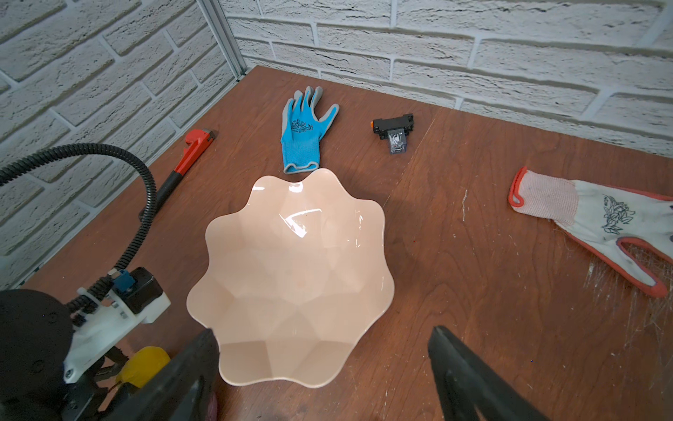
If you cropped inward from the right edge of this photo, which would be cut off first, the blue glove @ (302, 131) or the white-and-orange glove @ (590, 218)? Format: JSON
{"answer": "the white-and-orange glove"}
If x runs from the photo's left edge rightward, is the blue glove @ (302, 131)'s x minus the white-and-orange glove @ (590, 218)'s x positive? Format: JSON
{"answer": "no"}
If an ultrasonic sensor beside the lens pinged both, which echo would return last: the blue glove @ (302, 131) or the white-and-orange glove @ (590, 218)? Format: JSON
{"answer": "the blue glove"}
